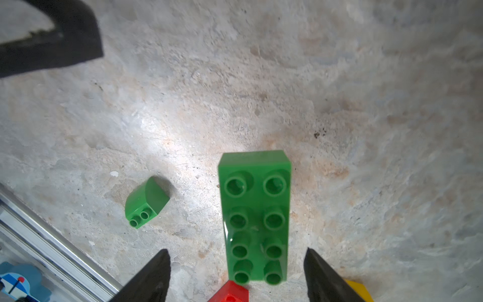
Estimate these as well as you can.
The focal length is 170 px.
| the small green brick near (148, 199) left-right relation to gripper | Left. |
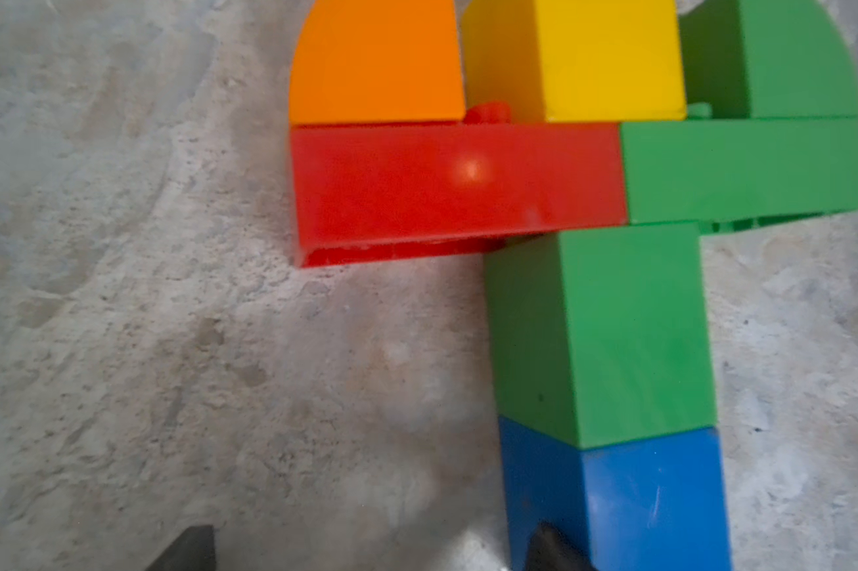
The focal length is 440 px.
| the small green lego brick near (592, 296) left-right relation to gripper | Right. |
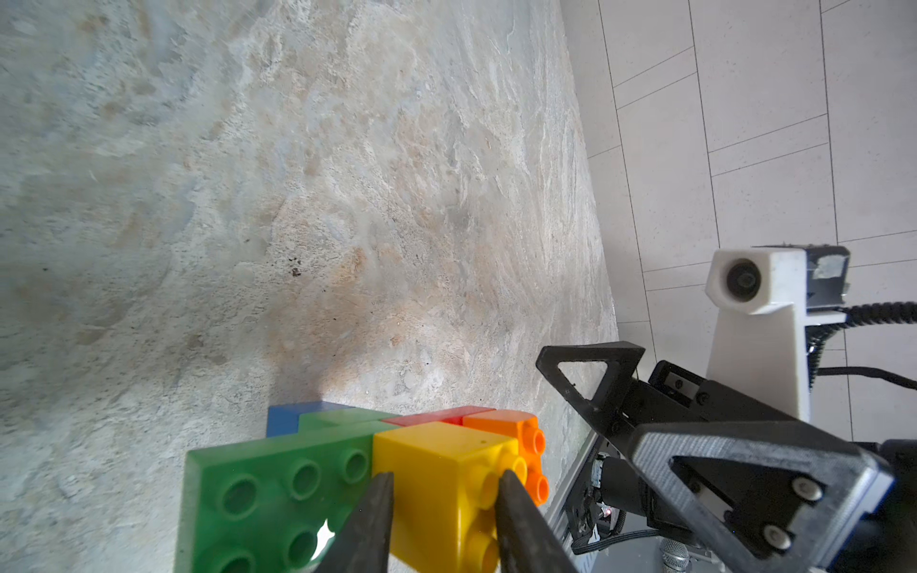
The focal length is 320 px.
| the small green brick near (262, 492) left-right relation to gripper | Left. |
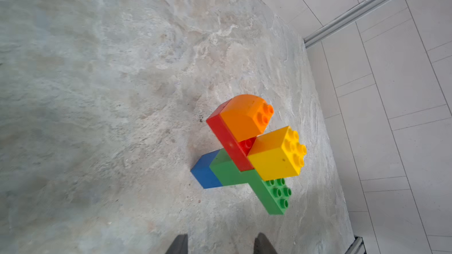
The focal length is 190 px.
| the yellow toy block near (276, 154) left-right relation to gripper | Right. |
